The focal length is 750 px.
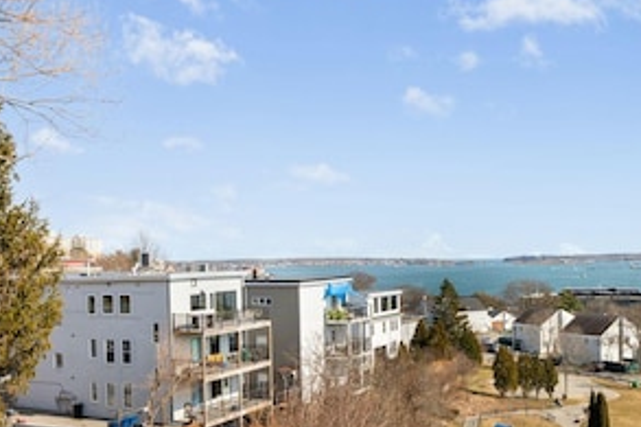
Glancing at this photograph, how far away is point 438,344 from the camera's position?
54716mm

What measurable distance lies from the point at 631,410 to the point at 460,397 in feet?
37.9

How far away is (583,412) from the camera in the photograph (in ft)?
151

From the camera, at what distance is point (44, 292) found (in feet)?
66.1

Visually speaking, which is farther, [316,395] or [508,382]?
[508,382]

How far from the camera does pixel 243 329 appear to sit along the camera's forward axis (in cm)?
4222

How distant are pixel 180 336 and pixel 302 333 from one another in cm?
887

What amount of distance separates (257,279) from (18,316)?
33235 millimetres

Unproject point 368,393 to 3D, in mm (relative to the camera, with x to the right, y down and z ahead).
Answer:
(1735, 6299, 26155)

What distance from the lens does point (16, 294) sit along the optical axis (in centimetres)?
1852

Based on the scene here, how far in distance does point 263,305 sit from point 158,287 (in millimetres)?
9228

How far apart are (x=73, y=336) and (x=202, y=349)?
7.67 meters

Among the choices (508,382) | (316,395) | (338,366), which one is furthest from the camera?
(508,382)

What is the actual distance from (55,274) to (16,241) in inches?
62.4

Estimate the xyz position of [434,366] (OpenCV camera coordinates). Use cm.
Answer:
(730, 977, 4702)

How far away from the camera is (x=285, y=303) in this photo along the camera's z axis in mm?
46755

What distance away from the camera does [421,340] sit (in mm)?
56539

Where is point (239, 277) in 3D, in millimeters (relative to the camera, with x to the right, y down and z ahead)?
(-4306, 3649, 43707)

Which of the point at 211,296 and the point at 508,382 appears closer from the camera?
the point at 211,296

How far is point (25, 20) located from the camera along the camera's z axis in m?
8.90

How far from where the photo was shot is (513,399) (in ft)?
167

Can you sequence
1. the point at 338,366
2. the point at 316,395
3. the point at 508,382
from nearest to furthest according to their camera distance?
1. the point at 316,395
2. the point at 338,366
3. the point at 508,382
